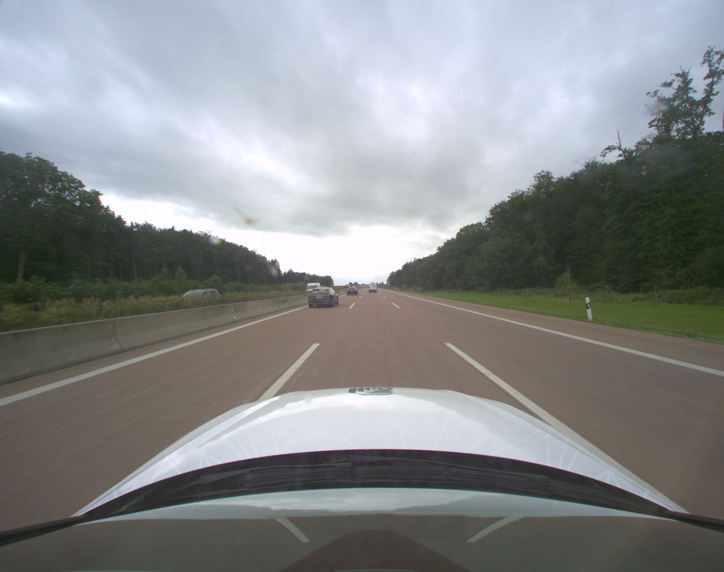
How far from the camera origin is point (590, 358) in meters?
5.54

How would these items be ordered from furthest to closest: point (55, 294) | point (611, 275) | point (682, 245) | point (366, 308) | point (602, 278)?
1. point (602, 278)
2. point (611, 275)
3. point (55, 294)
4. point (682, 245)
5. point (366, 308)

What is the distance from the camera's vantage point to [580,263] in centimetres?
5427

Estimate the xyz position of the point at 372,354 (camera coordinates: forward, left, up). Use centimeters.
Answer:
(607, -13, -156)

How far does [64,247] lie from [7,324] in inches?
2890

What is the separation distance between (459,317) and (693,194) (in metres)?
38.0

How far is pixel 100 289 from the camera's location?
4297 centimetres

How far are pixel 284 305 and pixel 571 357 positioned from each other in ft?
55.8

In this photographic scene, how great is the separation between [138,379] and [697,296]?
132ft

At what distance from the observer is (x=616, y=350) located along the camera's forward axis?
6.23 m

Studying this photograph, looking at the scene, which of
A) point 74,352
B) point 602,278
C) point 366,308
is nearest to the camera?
point 74,352

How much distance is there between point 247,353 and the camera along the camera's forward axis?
20.8 ft

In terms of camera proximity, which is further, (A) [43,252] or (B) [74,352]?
(A) [43,252]

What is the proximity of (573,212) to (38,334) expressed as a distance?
73302 millimetres

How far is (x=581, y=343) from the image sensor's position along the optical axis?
6.98 m

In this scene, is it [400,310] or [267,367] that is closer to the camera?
[267,367]

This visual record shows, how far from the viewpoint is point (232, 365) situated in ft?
17.4

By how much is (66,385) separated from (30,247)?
70303mm

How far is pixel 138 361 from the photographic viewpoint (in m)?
5.72

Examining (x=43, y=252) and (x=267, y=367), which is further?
(x=43, y=252)

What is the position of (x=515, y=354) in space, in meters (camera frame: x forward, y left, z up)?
(5.97, -3.28, -1.52)

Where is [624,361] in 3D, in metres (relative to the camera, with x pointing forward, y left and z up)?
(5.29, -5.04, -1.49)

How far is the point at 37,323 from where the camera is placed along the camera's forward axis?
654 centimetres
